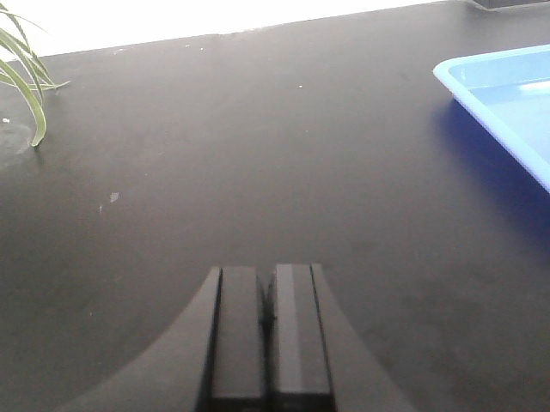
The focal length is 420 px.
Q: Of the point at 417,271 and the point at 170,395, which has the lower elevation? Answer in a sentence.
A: The one that's lower is the point at 417,271.
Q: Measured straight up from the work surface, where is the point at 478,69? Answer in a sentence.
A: The point at 478,69 is 0.022 m above the work surface.
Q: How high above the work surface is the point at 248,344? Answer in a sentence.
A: Relative to the work surface, the height of the point at 248,344 is 0.143 m.
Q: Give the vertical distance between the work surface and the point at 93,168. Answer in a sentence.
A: Relative to the work surface, the height of the point at 93,168 is 0.000 m.
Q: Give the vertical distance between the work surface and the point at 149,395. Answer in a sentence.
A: The point at 149,395 is 0.157 m above the work surface.
